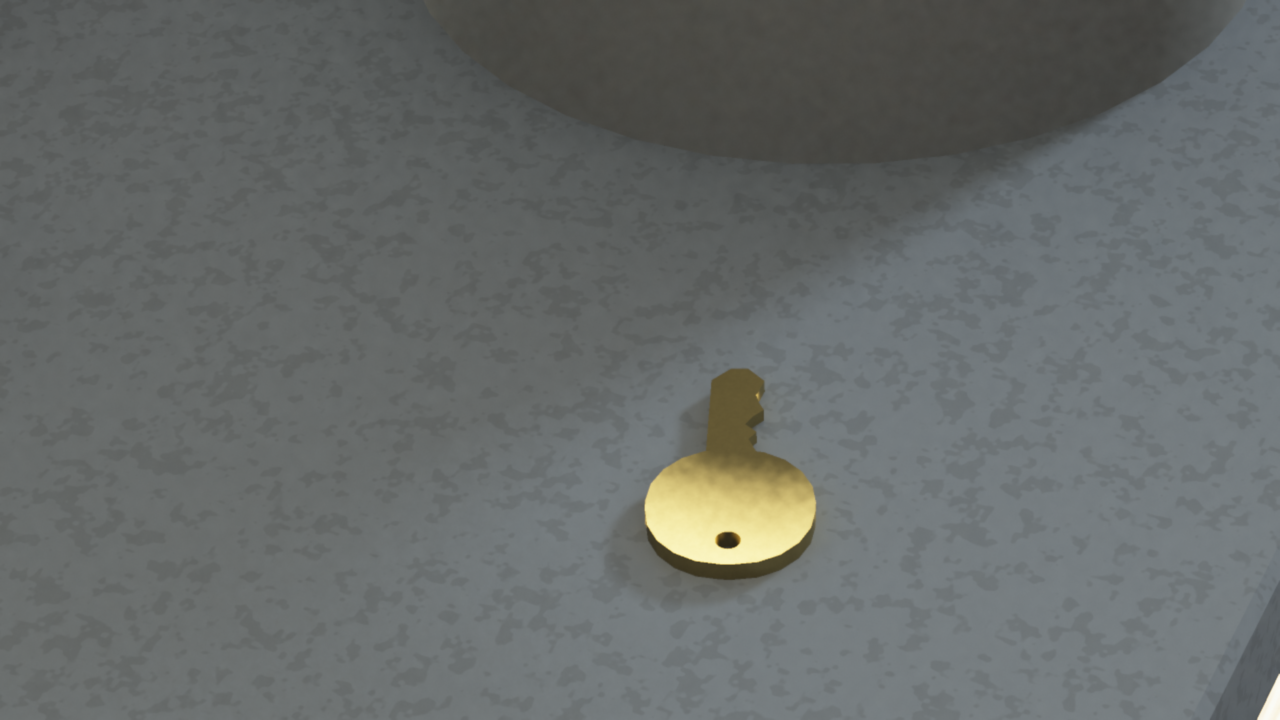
Input: what depth is the key @ x=731, y=495 at
(Unit: centimetres) Use a full sentence.
Output: Seen from the camera, the key @ x=731, y=495 lies at a depth of 52.8 cm.
Input: What depth would a depth sensor at the camera report for the spot at x=999, y=73? (Unit: centimetres) Use a full sentence.
Output: From the viewpoint of this photo, the spot at x=999, y=73 is 58.9 cm away.
Input: How much distance lies between the spot at x=437, y=351 and the key @ x=731, y=495, point to point? (Unit: centimetres) Use a full sentence.
Output: The direct distance between the spot at x=437, y=351 and the key @ x=731, y=495 works out to 6.3 cm.
Input: Between the spot at x=107, y=227 and the spot at x=999, y=73, what's the distance? (Unit: centimetres) Use a full sentence.
Output: The real-world distance between the spot at x=107, y=227 and the spot at x=999, y=73 is approximately 15.5 cm.
Input: From the spot at x=1013, y=30, how far is the spot at x=610, y=549? (Unit: centimetres) Use a full sentence.
Output: The estimated distance from the spot at x=610, y=549 to the spot at x=1013, y=30 is 12.4 cm.
